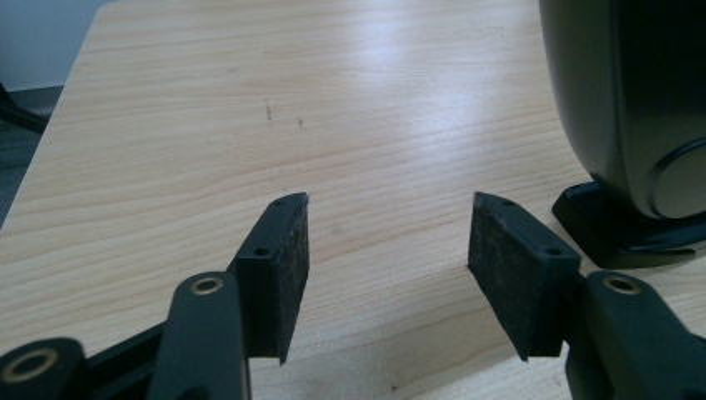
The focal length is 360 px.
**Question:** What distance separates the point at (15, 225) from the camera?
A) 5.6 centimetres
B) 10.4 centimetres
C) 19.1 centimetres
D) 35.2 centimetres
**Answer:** C

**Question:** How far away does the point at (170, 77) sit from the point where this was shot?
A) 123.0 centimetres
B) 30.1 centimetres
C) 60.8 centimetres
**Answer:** B

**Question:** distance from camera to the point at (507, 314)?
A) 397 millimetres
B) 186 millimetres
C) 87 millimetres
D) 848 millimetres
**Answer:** C

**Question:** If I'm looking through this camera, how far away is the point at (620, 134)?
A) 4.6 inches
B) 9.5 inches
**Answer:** A

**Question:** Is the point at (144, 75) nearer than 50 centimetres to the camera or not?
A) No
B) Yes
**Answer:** B

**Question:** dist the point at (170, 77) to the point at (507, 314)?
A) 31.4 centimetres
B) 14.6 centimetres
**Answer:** A

